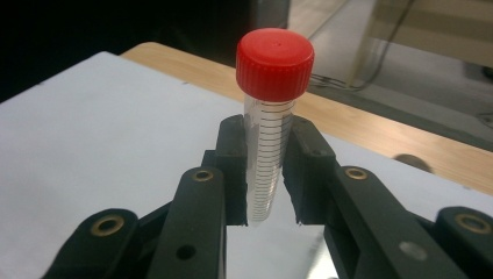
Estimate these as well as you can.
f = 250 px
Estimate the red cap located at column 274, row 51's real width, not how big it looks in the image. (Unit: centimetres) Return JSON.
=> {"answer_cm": 1.8}
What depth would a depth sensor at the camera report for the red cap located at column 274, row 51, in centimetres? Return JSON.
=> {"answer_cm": 5.9}
